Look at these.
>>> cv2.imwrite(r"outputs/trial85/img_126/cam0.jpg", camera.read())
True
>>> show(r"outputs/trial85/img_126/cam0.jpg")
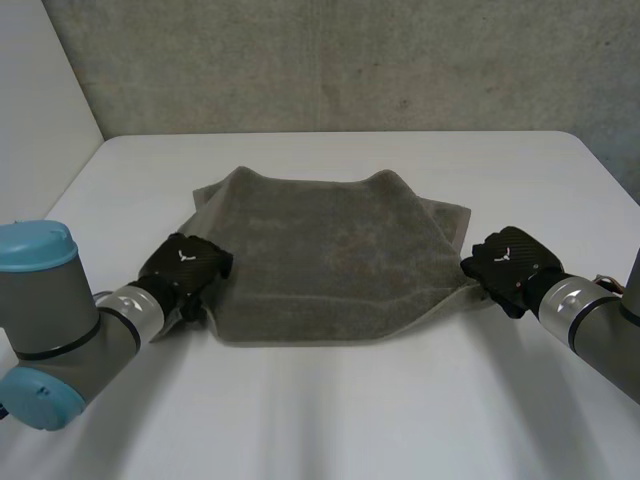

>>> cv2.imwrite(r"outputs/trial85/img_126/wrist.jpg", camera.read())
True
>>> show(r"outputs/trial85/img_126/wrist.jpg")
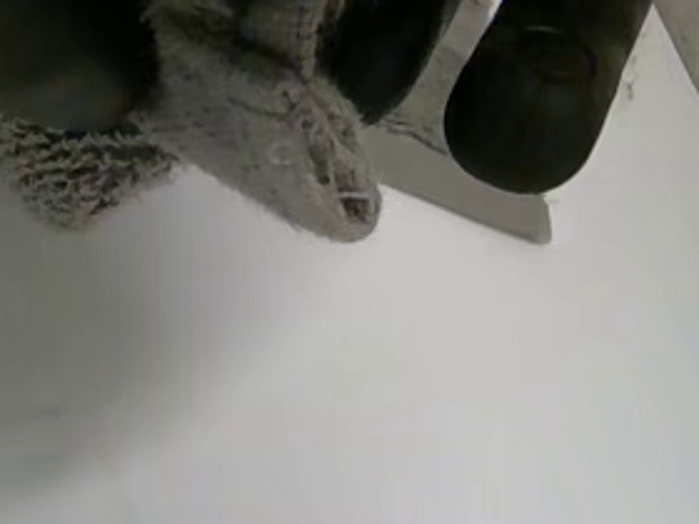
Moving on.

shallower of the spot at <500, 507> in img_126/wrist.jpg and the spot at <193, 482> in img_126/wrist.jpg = the spot at <193, 482> in img_126/wrist.jpg
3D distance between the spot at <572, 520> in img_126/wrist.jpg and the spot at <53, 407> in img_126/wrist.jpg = 18.8 centimeters
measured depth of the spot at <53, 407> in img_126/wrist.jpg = 17.9 centimeters
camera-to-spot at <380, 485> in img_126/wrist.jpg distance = 24.7 centimeters
